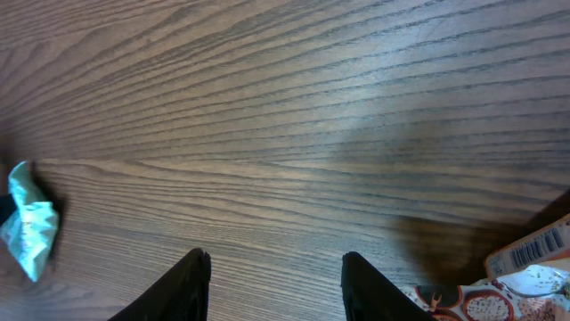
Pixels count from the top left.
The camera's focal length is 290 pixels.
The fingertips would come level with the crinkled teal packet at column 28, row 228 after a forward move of 0.18 metres.
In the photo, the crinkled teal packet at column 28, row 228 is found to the left of the gripper.
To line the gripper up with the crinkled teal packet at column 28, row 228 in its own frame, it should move 0.28 metres left and 0.13 metres down.
